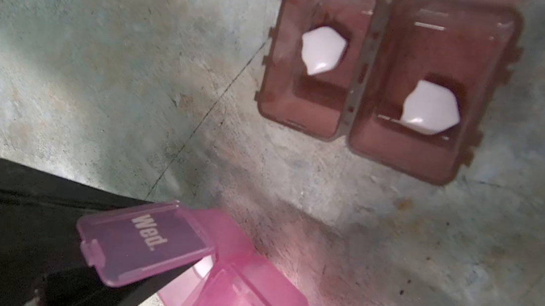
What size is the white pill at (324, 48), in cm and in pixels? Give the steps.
True span: about 1.4 cm
Edges: (301, 56), (346, 41)
Apparent span = sqrt((346 - 301)^2 + (56 - 41)^2) = 47 px
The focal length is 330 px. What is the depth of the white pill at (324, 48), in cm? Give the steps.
Distance from the camera = focal length * true span / apparent span = 330 * 1.4 / 47 = 9.8 cm
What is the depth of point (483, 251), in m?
0.095
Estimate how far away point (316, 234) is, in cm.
12.2
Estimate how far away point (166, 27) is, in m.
0.145
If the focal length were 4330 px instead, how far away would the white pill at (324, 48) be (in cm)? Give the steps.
Distance from the camera = focal length * true span / apparent span = 4330 * 1.4 / 47 = 129.0 cm
